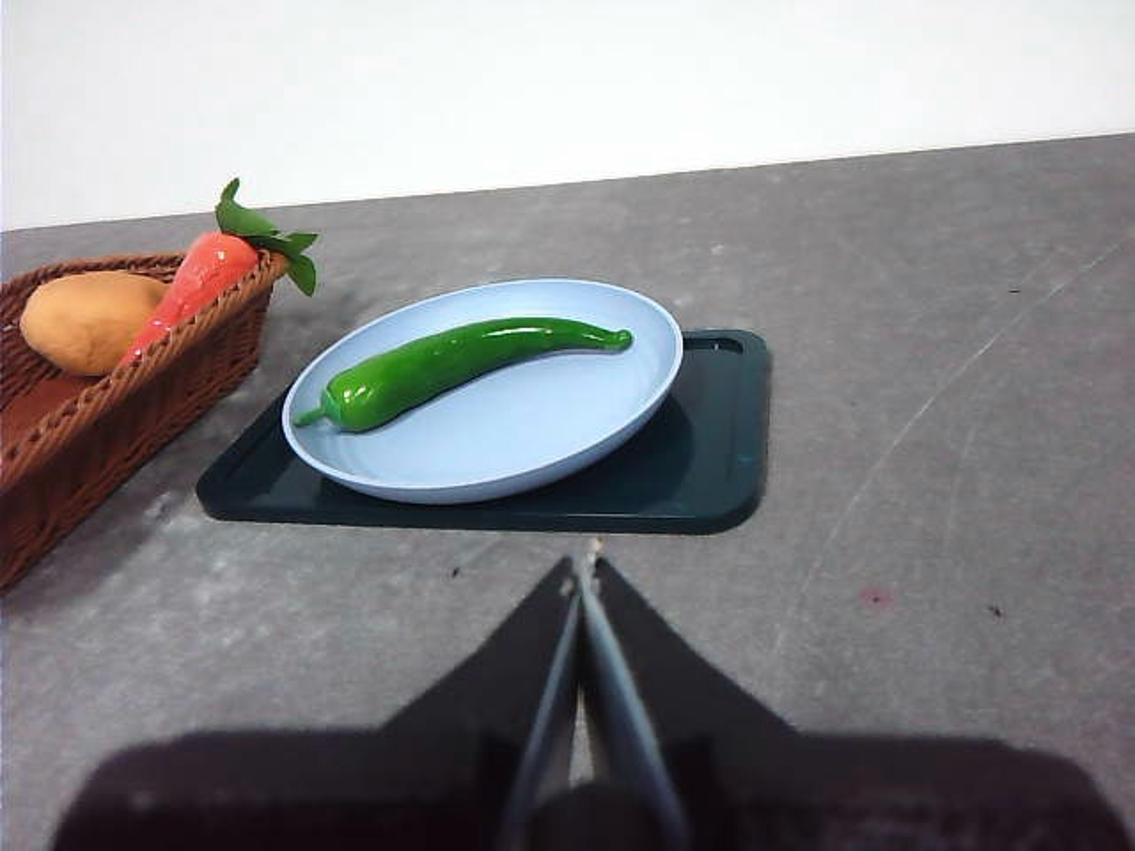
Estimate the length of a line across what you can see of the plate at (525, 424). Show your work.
Actual size ≈ 19.0 cm
Edge pixels: (287, 442), (681, 343)
Size in the image = sqrt((681 - 287)^2 + (442 - 343)^2) = 406 px
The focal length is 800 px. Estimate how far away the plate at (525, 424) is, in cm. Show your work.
Depth = focal length * actual size / size in the image = 800 * 19.0 / 406 = 37.4 cm
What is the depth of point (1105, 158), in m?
0.58
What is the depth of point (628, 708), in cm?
8.7
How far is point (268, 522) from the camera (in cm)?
36.9
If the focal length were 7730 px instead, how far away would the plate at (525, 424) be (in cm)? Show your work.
Depth = focal length * actual size / size in the image = 7730 * 19.0 / 406 = 361.7 cm
